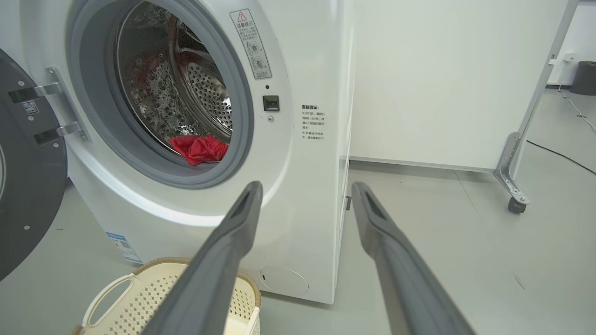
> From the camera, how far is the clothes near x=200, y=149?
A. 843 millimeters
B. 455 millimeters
B. 455 millimeters
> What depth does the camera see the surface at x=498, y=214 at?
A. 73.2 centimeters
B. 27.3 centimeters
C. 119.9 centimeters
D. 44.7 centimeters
A. 73.2 centimeters
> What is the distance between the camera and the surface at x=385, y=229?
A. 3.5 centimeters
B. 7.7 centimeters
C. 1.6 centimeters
B. 7.7 centimeters
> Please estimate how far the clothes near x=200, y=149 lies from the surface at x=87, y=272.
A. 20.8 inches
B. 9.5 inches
A. 20.8 inches
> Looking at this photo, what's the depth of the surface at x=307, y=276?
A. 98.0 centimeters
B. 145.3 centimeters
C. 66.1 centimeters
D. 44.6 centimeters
D. 44.6 centimeters
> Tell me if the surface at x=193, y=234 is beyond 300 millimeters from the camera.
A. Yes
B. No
A. Yes
